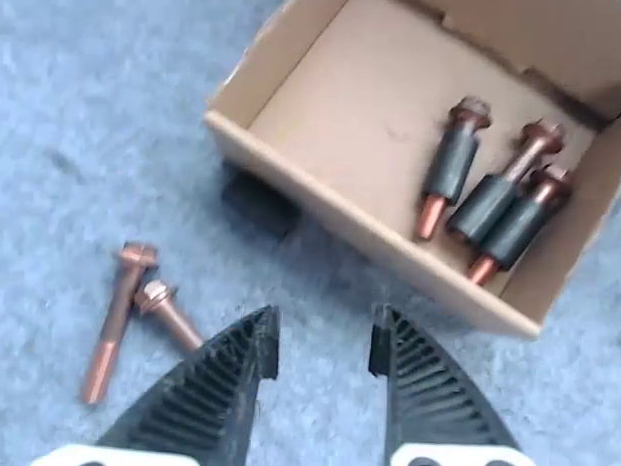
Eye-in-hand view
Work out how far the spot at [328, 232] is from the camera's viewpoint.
Depth: 22.0 cm.
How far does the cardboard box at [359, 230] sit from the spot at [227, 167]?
It's about 8.2 cm.
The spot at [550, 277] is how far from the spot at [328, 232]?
My estimate is 9.8 cm.
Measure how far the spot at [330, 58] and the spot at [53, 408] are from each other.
The distance is about 21.2 cm.
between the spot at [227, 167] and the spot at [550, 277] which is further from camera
The spot at [227, 167] is deeper.
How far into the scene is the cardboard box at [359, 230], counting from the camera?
Its depth is about 18.1 cm.
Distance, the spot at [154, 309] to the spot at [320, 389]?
~8.2 cm
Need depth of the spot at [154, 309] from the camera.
That's 19.9 cm.
